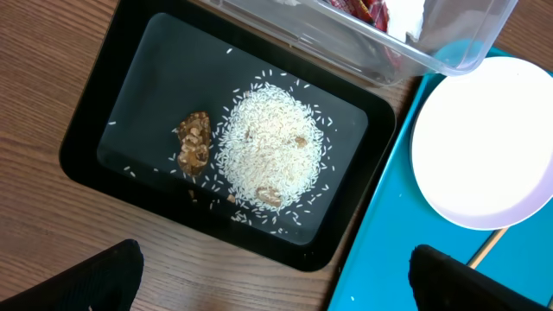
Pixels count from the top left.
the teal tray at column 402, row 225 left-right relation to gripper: right
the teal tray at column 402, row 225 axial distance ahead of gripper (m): 0.18
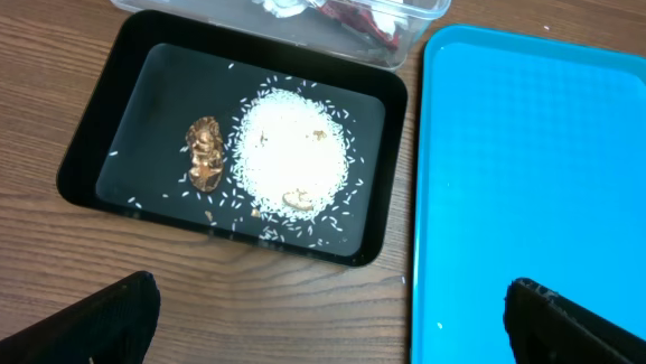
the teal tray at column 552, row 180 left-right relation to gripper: right
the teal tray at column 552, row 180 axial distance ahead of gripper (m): 0.27
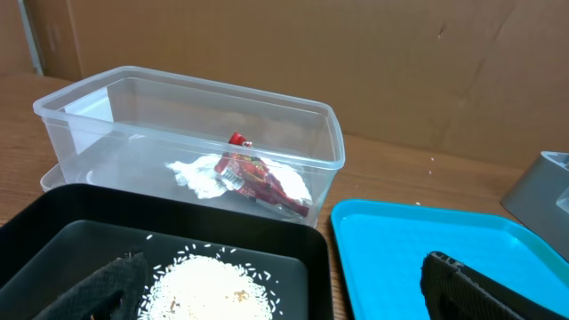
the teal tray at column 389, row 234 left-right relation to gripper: right
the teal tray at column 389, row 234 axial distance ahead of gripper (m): 0.22
